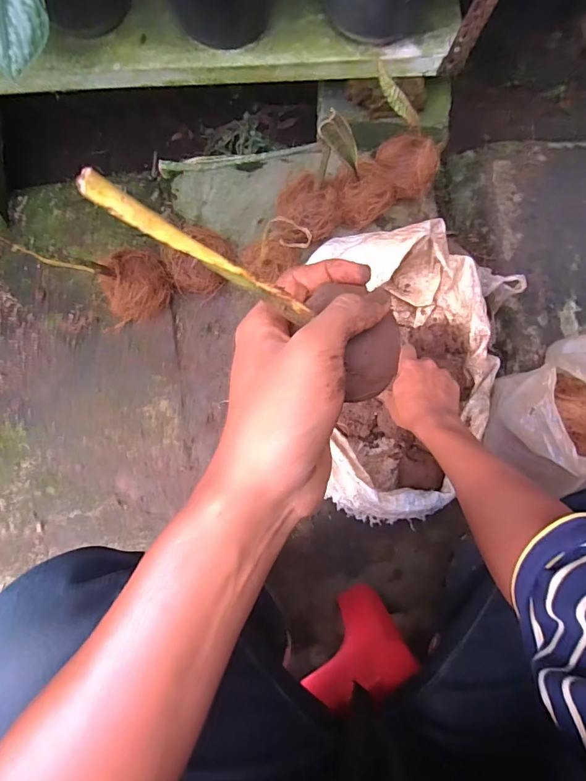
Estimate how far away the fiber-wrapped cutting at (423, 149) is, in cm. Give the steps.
Edges: (380, 61), (405, 197)
Actual size: about 20.7 cm
Size in pixels = sqrt((405 - 380)^2 + (197 - 61)^2) = 138 px
Focal length: about 430 px
Distance = focal length * actual size / size in pixels = 430 * 20.7 / 138 = 64.5 cm
